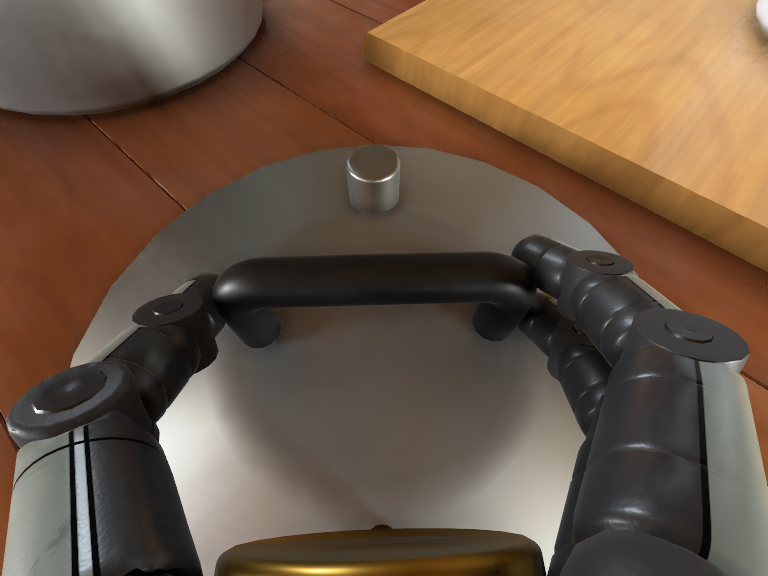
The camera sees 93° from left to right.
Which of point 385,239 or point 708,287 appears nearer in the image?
point 385,239

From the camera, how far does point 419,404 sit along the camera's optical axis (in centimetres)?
12.6

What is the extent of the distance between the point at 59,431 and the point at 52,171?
0.25 metres

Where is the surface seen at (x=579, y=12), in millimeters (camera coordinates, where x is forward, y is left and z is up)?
(295, -158, 222)

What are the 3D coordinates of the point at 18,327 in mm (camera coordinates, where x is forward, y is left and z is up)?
(181, 181, -20)

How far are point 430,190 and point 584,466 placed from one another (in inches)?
5.66

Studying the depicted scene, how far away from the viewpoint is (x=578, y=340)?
10.6cm

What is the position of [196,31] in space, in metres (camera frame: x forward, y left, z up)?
(0.255, 0.131, 0.179)

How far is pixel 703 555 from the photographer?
37mm

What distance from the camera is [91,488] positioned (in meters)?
0.05

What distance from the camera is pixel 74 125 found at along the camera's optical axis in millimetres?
259

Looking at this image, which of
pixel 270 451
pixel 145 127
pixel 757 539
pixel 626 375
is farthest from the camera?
pixel 145 127

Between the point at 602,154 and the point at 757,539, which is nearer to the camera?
the point at 757,539

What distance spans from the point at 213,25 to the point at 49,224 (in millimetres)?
176

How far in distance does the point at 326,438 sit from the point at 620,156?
21.9cm

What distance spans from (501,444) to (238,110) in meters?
0.28

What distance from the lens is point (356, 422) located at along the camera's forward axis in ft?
0.41

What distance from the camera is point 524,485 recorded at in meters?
0.12

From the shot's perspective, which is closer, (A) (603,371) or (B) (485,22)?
(A) (603,371)

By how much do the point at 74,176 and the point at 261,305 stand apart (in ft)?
0.72

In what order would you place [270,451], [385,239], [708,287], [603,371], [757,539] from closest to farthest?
[757,539] < [603,371] < [270,451] < [385,239] < [708,287]

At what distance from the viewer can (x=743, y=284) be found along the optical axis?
0.634 ft

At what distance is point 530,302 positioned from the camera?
0.11 meters
